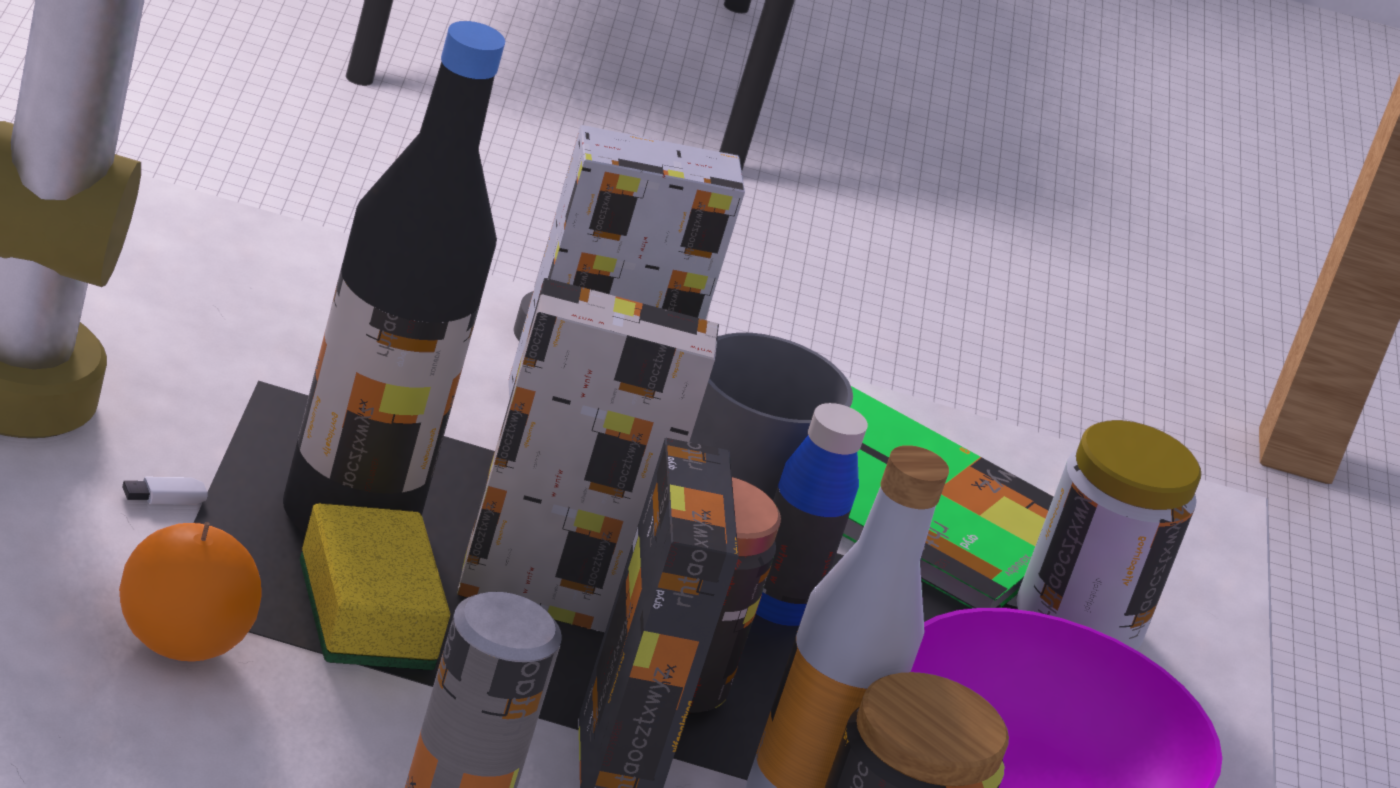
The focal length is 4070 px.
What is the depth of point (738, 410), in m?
2.23
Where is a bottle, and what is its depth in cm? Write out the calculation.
Location: (812, 510)
Edges: (773, 621), (844, 406)
Size in the image = sqrt((844 - 773)^2 + (621 - 406)^2) = 226 px
Real size: about 13.0 cm
Depth = focal length * real size / size in the image = 4070 * 13.0 / 226 = 234.1 cm
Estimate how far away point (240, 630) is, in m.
2.06
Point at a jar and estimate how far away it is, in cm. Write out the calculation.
Location: (920, 737)
Edges: (844, 730), (1007, 730)
Size in the image = 1007 - 844 = 163 px
Real size: about 8.0 cm
Depth = focal length * real size / size in the image = 4070 * 8.0 / 163 = 199.8 cm
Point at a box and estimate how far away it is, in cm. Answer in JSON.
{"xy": [584, 448], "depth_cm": 214.2}
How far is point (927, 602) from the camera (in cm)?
231.1
